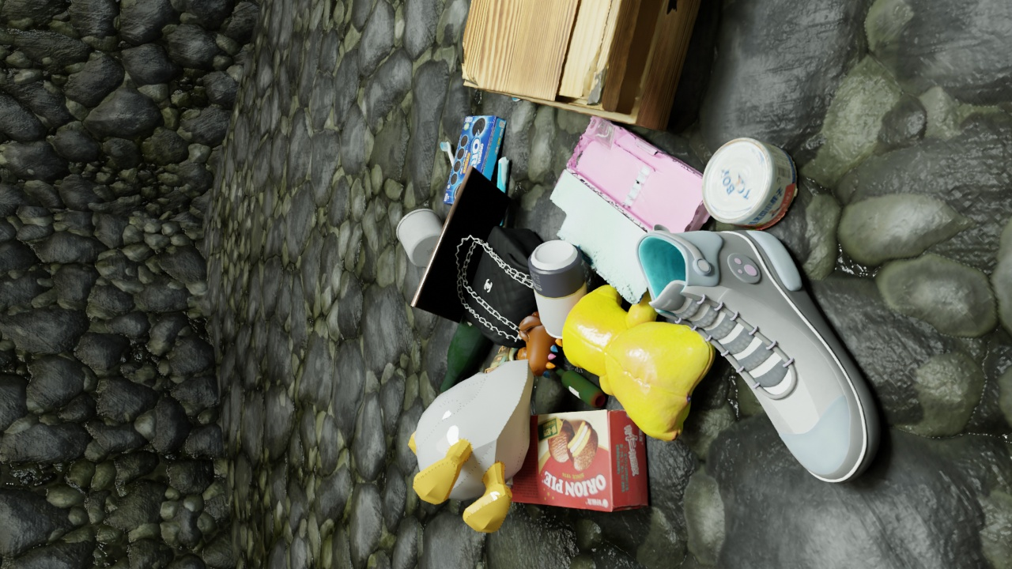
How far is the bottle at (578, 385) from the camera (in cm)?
93.9
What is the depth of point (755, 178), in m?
0.69
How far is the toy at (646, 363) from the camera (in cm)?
81.3
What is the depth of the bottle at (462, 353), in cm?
116.6
